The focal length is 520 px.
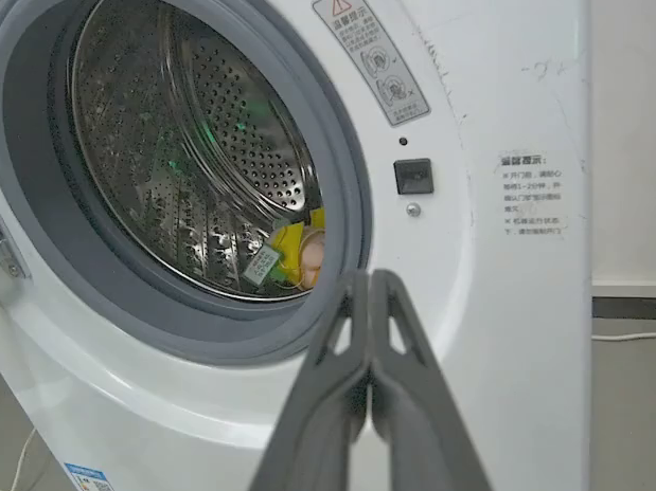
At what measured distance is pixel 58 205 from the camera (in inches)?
19.63

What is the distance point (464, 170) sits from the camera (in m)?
0.28

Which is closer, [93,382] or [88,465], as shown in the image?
[93,382]

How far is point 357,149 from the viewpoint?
32.5 centimetres

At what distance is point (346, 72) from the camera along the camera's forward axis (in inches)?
11.81

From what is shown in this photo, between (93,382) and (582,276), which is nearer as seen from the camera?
(582,276)

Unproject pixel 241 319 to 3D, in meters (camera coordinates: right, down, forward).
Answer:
(-0.086, 0.073, 0.520)

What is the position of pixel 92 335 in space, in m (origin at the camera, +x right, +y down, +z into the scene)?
(-0.235, 0.091, 0.531)

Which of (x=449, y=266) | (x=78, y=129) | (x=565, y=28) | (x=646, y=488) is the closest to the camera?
(x=565, y=28)

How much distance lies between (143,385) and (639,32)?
74.2cm

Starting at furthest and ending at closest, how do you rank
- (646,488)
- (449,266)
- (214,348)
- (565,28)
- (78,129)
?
(646,488) > (78,129) > (214,348) > (449,266) > (565,28)

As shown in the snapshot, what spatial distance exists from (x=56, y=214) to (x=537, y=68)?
43.5 cm

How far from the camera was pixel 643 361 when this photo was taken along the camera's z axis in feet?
2.48

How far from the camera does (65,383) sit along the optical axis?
0.56 meters

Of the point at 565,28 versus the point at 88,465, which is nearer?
the point at 565,28

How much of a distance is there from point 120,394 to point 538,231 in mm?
447

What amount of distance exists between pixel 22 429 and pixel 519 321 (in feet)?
3.31

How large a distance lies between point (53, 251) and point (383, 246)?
31.9 cm

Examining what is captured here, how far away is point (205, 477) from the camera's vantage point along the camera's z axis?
0.55 m

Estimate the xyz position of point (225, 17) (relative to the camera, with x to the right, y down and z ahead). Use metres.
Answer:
(-0.059, -0.132, 0.305)

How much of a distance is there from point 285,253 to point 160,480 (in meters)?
0.29

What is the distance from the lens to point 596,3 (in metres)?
0.67

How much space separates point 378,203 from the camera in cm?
33.3
